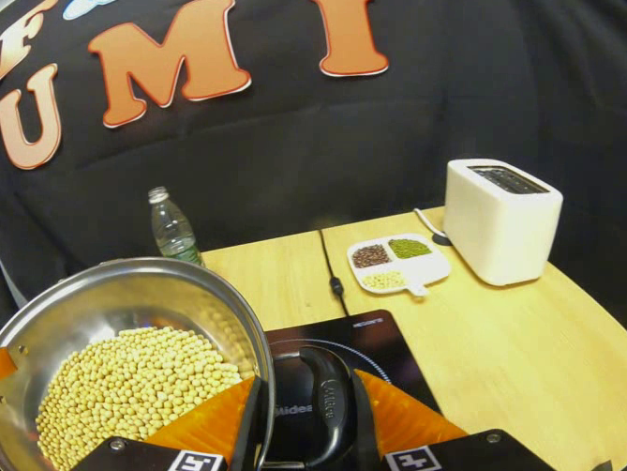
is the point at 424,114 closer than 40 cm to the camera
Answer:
Nope
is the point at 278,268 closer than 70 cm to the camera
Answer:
Yep
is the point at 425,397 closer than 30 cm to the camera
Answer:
Yep
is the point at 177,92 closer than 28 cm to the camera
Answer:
Nope
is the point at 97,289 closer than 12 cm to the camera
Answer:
Nope
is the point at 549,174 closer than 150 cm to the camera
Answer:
Yep
